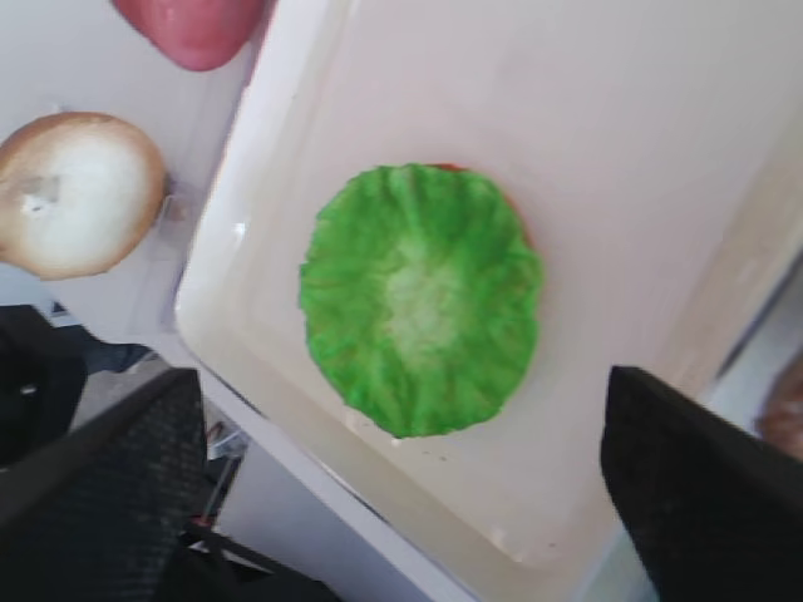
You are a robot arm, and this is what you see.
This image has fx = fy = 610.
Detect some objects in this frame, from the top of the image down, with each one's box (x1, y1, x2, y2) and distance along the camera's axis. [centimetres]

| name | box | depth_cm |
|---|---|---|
| white tray | [178, 0, 803, 601] | 23.8 |
| red toy tomato | [113, 0, 265, 71] | 29.6 |
| green toy lettuce | [300, 164, 542, 438] | 26.2 |

